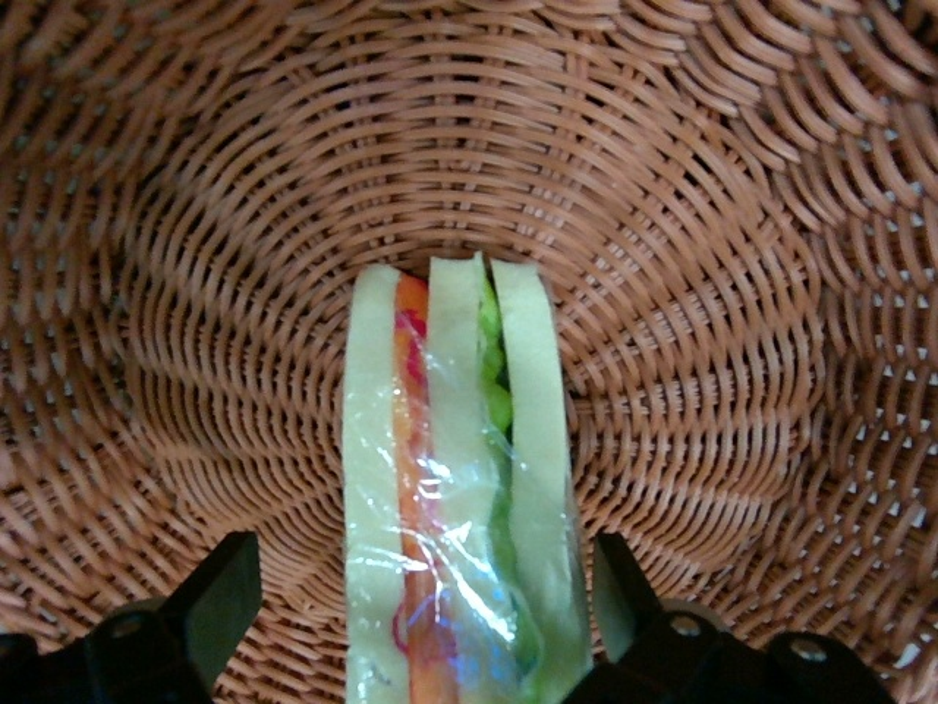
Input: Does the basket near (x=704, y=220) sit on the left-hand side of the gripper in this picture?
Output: No
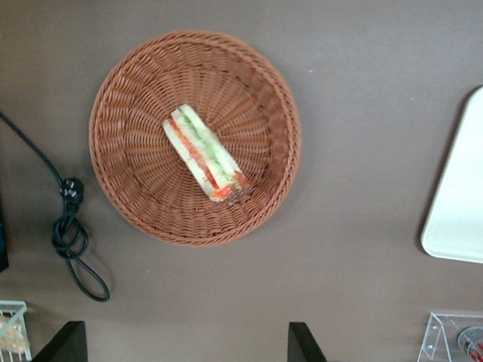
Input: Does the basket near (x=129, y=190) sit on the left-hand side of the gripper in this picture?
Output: Yes
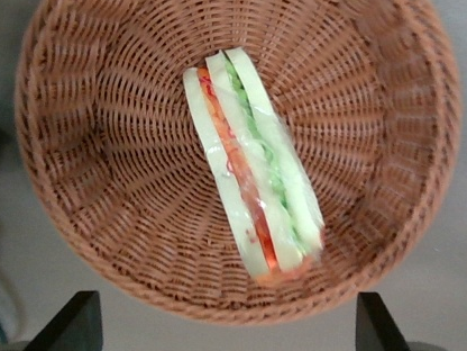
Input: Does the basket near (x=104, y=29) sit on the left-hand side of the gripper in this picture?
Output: Yes
